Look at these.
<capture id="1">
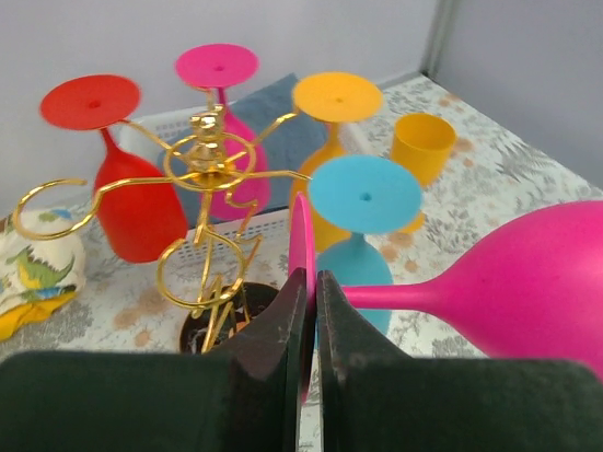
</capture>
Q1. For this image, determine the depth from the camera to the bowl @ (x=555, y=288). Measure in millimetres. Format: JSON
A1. {"answer_mm": 136}

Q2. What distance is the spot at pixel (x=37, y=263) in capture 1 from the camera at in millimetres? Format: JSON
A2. {"answer_mm": 535}

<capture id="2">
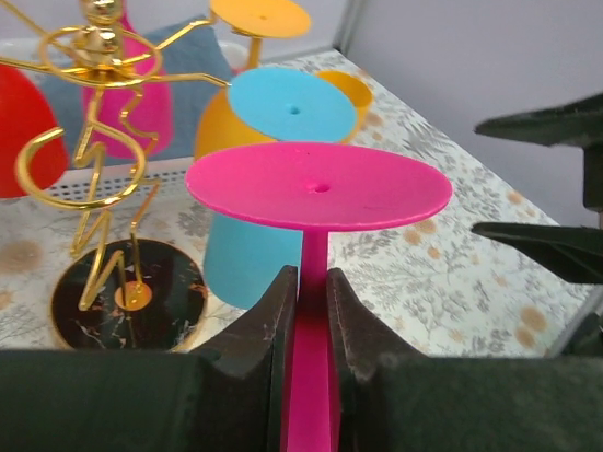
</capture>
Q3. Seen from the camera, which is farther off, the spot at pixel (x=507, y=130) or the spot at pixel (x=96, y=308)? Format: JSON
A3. {"answer": "spot at pixel (x=96, y=308)"}

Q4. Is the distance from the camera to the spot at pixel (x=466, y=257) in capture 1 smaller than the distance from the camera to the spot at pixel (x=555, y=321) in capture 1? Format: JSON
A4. {"answer": false}

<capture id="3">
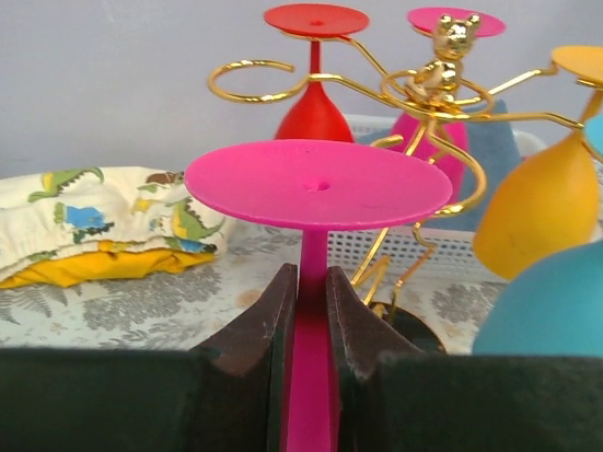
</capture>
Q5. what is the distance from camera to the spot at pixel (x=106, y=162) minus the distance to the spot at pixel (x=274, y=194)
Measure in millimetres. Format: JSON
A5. {"answer_mm": 537}

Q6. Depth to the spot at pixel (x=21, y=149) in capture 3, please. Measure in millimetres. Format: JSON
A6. {"answer_mm": 619}

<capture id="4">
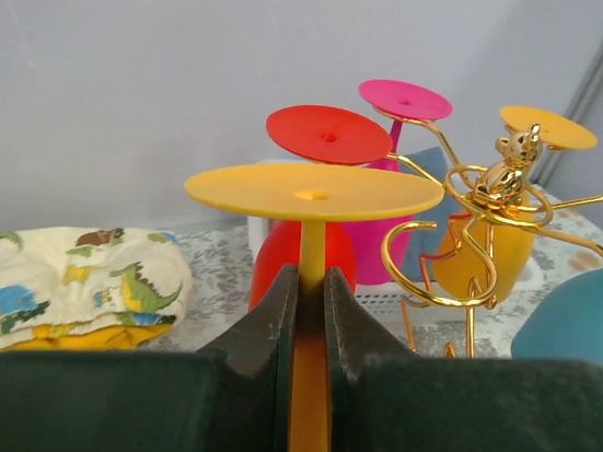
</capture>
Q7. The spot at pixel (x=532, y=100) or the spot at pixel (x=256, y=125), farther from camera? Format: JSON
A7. {"answer": "spot at pixel (x=532, y=100)"}

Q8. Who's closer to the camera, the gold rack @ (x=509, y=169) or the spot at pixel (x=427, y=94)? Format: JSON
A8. {"answer": "gold rack @ (x=509, y=169)"}

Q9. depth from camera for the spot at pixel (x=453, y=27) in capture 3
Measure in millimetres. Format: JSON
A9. {"answer_mm": 217}

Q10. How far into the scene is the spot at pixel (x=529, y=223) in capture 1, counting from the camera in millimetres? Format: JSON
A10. {"answer_mm": 152}

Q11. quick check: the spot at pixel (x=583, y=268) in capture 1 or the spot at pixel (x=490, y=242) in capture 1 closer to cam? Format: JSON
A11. {"answer": "spot at pixel (x=583, y=268) in capture 1"}

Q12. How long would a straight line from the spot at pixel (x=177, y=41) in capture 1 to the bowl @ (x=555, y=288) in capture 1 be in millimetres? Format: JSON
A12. {"answer_mm": 641}

